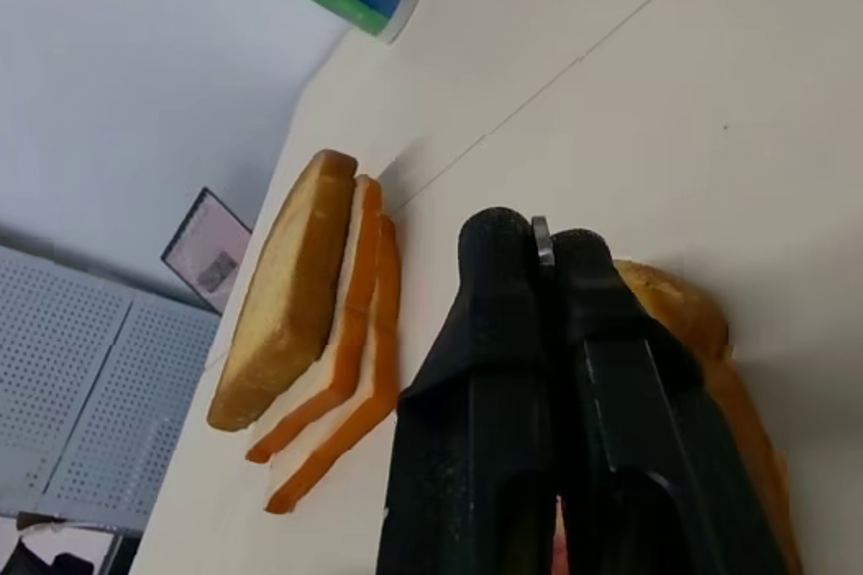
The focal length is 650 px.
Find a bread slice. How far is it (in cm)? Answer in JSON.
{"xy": [289, 303], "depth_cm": 28.8}
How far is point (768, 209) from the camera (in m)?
0.143
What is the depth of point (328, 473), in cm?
28.8
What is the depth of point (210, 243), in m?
1.096
